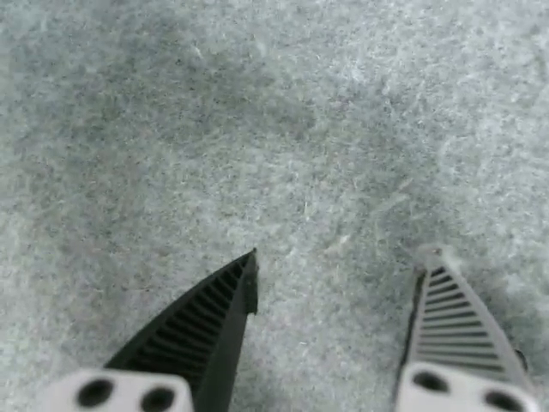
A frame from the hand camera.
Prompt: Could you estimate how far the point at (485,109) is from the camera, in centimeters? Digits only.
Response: 20.5

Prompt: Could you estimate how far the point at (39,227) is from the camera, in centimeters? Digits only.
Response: 22.0

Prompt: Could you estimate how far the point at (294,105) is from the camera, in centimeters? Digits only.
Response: 21.1

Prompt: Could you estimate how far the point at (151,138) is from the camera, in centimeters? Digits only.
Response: 21.6

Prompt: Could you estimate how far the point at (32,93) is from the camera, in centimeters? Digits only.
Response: 22.2

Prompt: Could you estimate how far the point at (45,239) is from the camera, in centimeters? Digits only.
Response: 22.0

